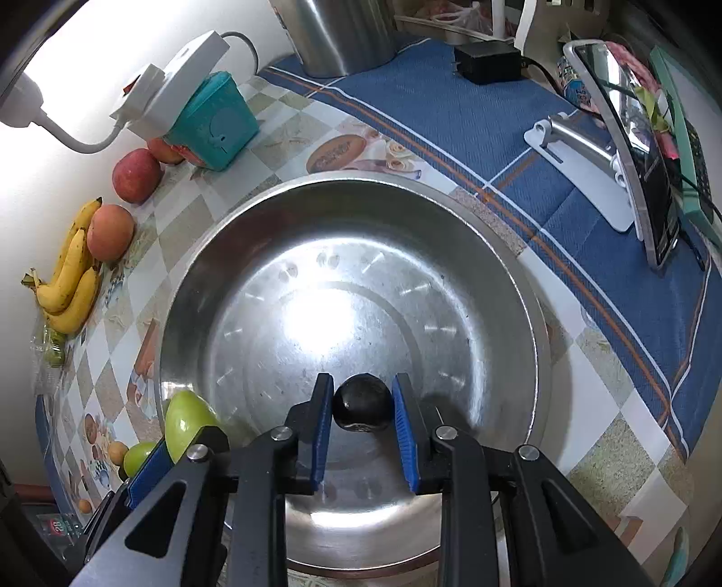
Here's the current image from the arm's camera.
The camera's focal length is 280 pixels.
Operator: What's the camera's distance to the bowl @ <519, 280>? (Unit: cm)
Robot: about 11.4 centimeters
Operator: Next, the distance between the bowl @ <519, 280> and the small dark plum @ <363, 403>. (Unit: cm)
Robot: about 9.1 centimeters
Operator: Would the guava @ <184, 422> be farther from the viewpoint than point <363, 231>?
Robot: no
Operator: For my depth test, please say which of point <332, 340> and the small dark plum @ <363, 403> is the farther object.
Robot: point <332, 340>
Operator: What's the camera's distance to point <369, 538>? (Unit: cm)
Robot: about 11.7 centimeters
